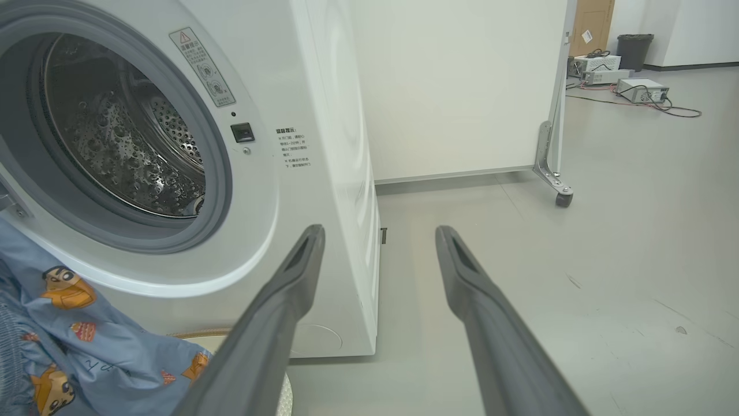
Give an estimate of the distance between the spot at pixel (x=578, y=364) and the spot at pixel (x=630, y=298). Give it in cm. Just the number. 21.6
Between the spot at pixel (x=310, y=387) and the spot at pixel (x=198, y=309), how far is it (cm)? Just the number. 24.0
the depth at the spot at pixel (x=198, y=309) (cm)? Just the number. 45.7
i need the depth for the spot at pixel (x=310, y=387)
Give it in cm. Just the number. 51.2
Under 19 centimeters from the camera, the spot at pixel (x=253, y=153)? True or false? false
